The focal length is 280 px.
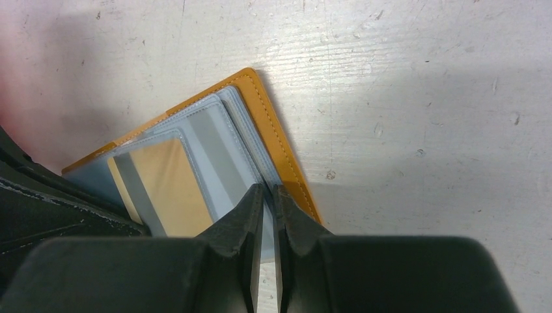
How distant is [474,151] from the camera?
12.3cm

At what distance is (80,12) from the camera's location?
0.591 ft

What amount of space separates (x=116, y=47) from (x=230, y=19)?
82 millimetres

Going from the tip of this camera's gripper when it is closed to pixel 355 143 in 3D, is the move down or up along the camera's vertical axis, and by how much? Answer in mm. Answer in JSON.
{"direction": "up", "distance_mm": 25}

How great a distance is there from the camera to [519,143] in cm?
11.7

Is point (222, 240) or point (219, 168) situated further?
point (219, 168)

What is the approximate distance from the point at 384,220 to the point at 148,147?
0.448 ft

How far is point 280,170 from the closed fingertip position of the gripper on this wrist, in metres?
0.013

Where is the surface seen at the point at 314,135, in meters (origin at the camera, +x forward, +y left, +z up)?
(0.146, -0.021, 0.010)

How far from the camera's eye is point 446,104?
4.85 inches

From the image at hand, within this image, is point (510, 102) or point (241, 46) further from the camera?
point (241, 46)

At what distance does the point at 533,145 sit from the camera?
0.379ft

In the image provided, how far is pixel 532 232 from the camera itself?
122 millimetres

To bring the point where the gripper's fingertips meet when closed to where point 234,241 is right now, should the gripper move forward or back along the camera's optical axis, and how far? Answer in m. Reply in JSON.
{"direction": "back", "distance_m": 0.075}

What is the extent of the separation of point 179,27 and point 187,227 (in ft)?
0.383

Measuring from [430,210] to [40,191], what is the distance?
0.197m

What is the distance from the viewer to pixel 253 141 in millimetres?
148

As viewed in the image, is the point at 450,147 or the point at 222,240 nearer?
the point at 222,240

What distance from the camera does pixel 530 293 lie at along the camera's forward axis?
12.8 centimetres

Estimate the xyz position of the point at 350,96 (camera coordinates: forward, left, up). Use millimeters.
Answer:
(136, -37, 29)

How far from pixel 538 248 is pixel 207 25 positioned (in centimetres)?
19.1

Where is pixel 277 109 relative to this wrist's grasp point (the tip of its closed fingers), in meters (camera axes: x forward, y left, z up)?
(0.001, -0.005, 0.043)

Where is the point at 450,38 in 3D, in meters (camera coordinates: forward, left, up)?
(0.118, -0.074, 0.049)

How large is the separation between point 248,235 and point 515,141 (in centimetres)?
11.8

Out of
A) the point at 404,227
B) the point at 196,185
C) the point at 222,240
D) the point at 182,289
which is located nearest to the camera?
the point at 182,289

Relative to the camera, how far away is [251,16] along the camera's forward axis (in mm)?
144

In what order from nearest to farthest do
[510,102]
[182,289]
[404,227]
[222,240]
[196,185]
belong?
[182,289], [222,240], [510,102], [404,227], [196,185]
